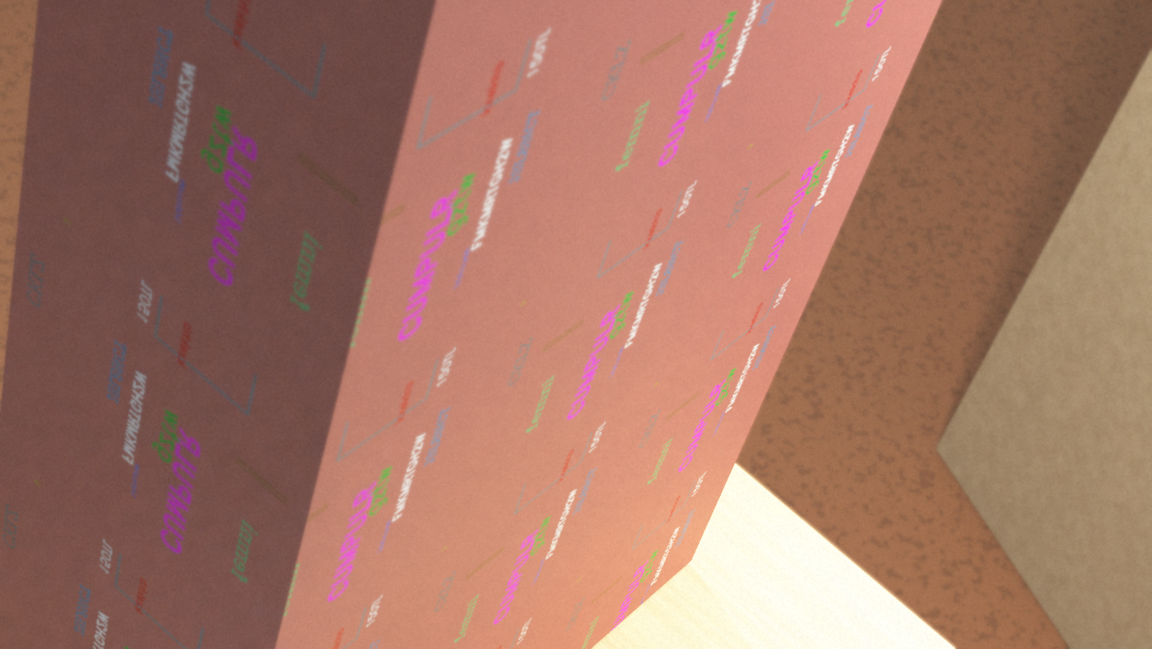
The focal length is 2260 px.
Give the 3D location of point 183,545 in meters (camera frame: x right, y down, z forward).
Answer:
(-0.058, 0.033, 0.332)

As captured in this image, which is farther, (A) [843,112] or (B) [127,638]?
(A) [843,112]

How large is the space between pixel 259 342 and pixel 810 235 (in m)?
0.151

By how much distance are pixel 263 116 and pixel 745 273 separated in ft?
0.475

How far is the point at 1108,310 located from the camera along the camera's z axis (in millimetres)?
2312

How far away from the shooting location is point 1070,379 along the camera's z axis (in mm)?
2382

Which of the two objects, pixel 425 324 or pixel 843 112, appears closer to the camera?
pixel 425 324

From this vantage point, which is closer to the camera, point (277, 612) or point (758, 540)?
point (277, 612)

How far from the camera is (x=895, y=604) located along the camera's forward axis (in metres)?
0.511

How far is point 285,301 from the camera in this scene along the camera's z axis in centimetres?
28.8

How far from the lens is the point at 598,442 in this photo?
0.393 metres

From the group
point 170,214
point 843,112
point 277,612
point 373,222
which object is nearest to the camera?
point 373,222

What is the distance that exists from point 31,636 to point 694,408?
130mm

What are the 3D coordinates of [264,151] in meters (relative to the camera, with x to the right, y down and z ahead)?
(-0.038, -0.021, 0.277)

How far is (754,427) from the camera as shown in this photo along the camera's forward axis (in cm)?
257.5

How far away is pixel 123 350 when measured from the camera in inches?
12.52

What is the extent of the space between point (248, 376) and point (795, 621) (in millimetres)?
228

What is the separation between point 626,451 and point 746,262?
4.2 centimetres

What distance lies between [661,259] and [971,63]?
288.6 cm

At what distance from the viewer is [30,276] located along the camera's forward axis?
1.066 feet

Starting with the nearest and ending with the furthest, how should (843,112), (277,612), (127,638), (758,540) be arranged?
(277,612), (127,638), (843,112), (758,540)

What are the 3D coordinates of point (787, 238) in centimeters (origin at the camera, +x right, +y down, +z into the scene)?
(3.8, -1.6, 40.8)

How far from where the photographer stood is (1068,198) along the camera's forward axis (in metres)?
3.010
